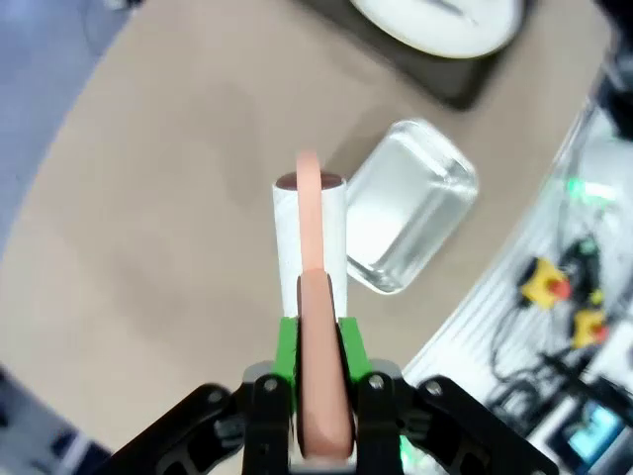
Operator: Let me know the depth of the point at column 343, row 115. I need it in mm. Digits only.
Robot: 419
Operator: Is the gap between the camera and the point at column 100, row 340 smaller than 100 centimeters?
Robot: yes
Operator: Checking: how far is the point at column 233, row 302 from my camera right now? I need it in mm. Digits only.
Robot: 452
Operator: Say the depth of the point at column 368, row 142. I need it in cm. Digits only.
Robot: 42.8
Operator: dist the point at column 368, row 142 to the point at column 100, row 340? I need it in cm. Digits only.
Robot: 46.0
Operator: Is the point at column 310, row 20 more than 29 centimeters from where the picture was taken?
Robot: yes
